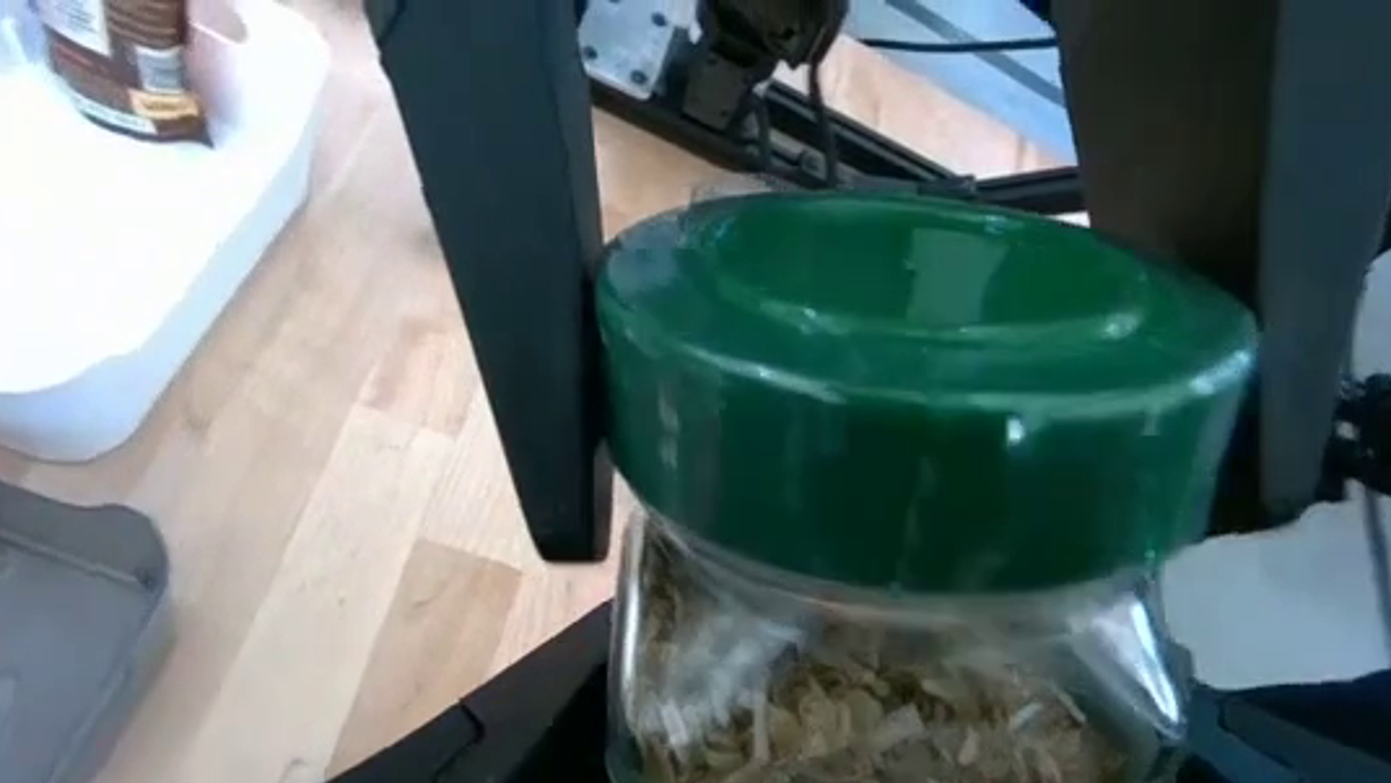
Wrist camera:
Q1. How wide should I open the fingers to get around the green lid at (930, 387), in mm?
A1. 41 millimeters.

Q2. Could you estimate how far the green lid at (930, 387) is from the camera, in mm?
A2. 48 millimeters.

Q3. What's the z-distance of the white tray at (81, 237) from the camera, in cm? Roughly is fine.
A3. 35 centimeters.

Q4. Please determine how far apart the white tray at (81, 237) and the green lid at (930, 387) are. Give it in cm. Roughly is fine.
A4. 43 centimeters.

